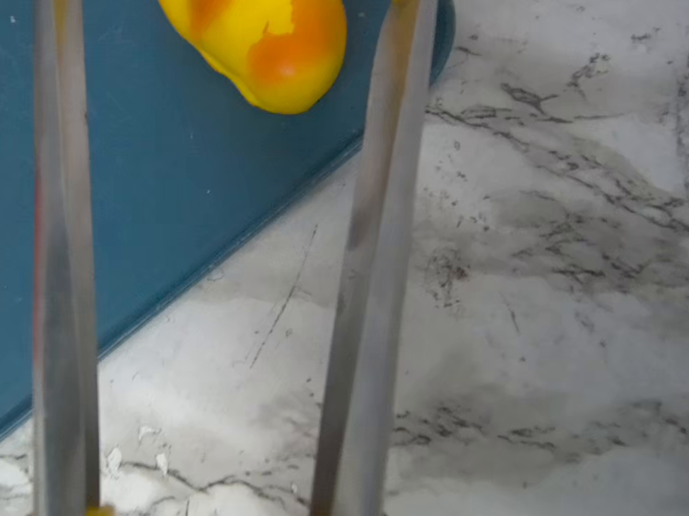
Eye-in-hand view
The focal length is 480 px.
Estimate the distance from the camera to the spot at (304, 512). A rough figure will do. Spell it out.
Sixteen centimetres.
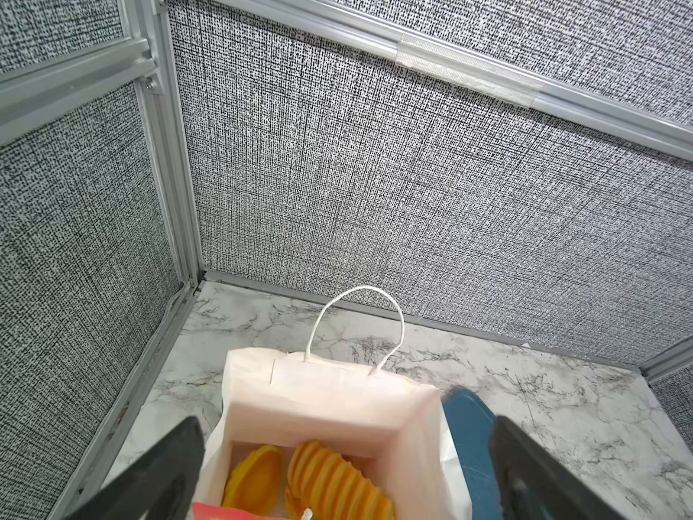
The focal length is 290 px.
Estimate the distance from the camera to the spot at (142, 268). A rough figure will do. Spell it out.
Forty-eight centimetres.
